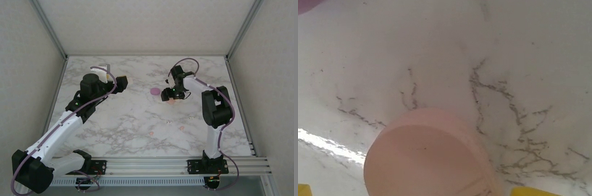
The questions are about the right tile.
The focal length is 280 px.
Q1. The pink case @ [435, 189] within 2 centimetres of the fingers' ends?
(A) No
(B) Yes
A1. B

